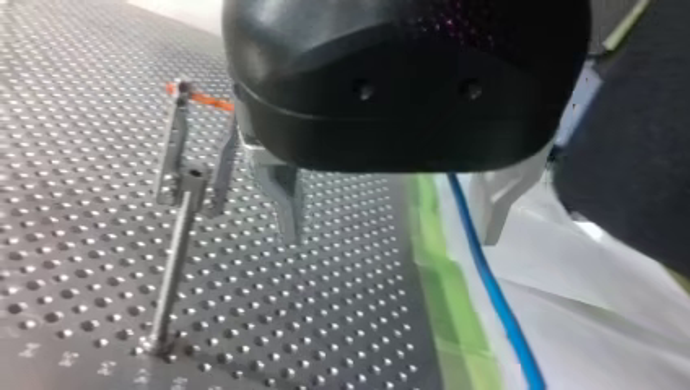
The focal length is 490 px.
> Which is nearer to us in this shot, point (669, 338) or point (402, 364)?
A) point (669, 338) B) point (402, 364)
B
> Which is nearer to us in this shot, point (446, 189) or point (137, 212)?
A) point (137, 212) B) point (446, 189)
A
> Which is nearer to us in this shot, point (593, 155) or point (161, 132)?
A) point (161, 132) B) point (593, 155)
A
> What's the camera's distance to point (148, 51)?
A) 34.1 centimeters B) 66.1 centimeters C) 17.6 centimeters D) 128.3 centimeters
B
